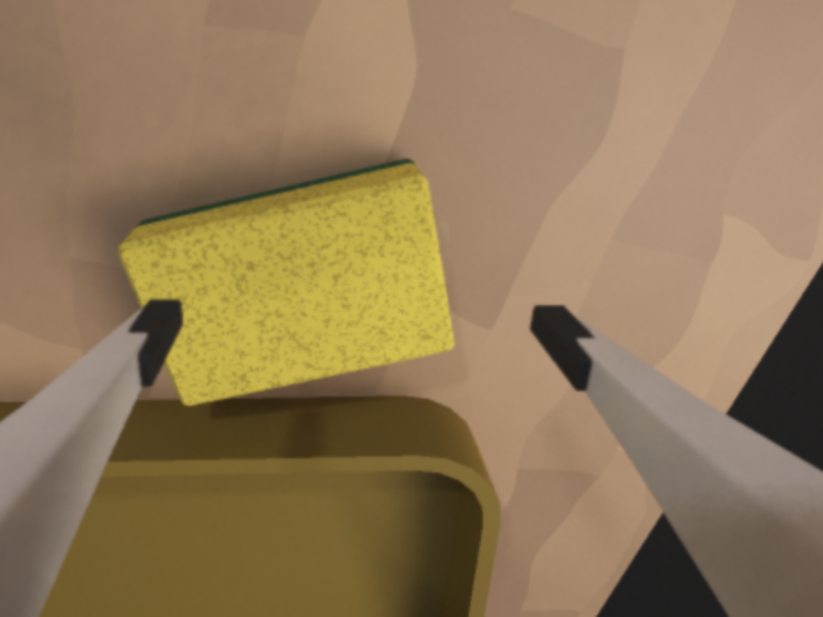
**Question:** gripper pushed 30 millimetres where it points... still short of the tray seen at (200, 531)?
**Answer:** yes

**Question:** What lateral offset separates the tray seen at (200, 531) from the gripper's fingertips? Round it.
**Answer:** 6 centimetres left

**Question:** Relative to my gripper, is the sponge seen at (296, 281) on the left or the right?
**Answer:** left

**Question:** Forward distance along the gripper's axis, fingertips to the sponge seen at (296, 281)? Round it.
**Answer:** 4 centimetres

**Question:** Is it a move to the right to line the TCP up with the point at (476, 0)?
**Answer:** yes

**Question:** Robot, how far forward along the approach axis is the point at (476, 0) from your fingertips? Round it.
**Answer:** 7 centimetres

